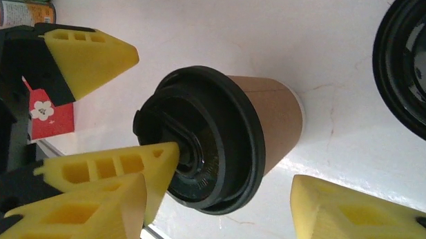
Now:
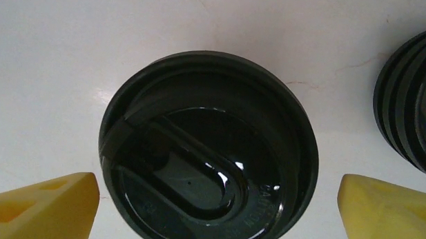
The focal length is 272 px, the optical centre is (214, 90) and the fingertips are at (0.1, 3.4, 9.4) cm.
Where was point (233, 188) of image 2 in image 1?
[195, 155]
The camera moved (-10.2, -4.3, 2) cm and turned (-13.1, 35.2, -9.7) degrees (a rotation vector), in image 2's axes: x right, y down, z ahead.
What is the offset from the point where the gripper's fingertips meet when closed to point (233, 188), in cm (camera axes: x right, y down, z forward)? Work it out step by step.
Same point in image 1: (195, 155)
Lens distortion: small
Without the rotation = (195, 155) rotated by (13.1, -35.2, 9.7) degrees = (-13, 77)
Shift in x = -13 - 233 = -246 px
Pixels from centre = -13 - 214 = -227 px
Depth = (focal length · move right - pixels from centre · move ahead) / shift = (272 · (-10.2) - (-227) · 2) / (-246) = (-2774.4 - (-454)) / (-246) = -2320.4 / (-246) = 9.4 cm
Right of the camera = (x - centre x) · depth / focal length = (233 - 214) · 9.4 / 272 = 0.7 cm
Down from the camera = (y - centre y) · depth / focal length = (188 - 90) · 9.4 / 272 = 3.4 cm
Offset = (right, down, depth) - fingertips = (0.7, 3.4, 9.4) - (0.1, 3.4, 9.4) = (0.6, 0.0, 0.0) cm
Between the fingers? yes
